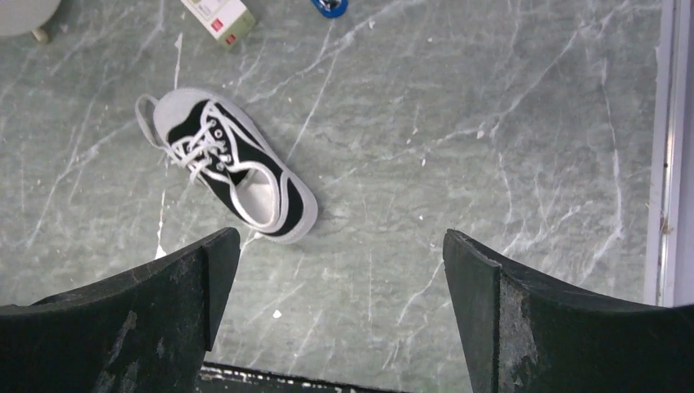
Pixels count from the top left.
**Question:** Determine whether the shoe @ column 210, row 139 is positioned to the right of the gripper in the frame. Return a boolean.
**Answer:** false

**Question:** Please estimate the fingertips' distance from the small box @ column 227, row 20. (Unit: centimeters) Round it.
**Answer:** 40 cm

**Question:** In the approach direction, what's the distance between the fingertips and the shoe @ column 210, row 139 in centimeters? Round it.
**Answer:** 23 cm

